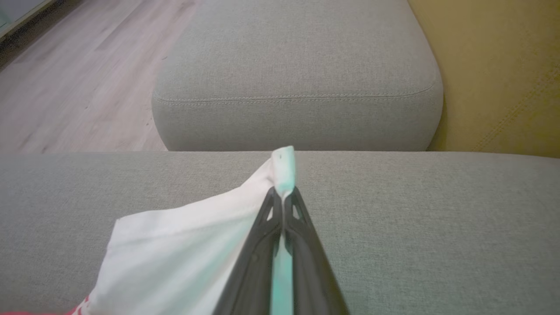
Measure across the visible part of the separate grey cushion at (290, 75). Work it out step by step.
Real size ≈ 49.9 cm
Edge pixels: (158, 75), (440, 75)
Size in pixels = 440 − 158 = 282 px
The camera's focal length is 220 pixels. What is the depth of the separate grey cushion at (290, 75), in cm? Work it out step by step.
Distance from the camera = focal length × real size / size in pixels = 220 × 49.9 / 282 = 38.9 cm
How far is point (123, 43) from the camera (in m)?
1.34
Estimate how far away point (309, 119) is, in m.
0.38
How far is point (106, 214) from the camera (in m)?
0.24
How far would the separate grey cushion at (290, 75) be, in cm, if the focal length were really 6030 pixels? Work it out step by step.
Distance from the camera = focal length × real size / size in pixels = 6030 × 49.9 / 282 = 1067.0 cm
